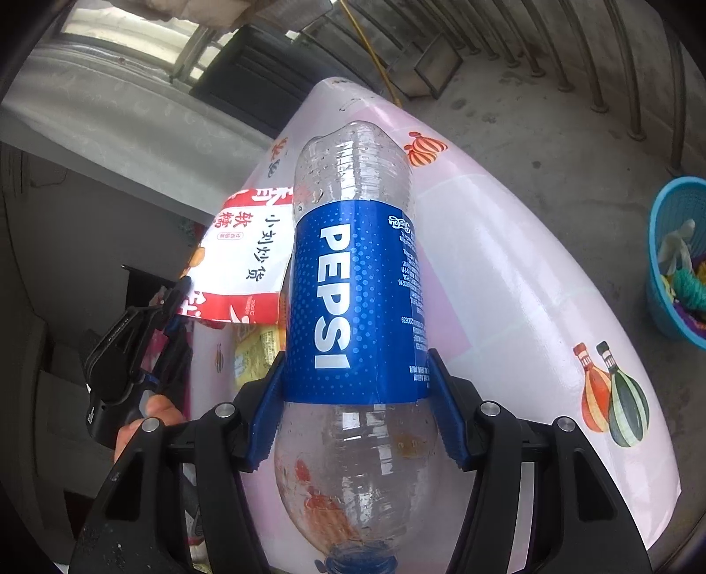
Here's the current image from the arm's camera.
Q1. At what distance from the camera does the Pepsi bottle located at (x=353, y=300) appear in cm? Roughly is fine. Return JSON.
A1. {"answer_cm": 10}

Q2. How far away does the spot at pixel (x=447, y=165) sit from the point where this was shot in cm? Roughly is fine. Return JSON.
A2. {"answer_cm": 17}

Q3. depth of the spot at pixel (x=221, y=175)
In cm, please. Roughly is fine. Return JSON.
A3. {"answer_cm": 80}

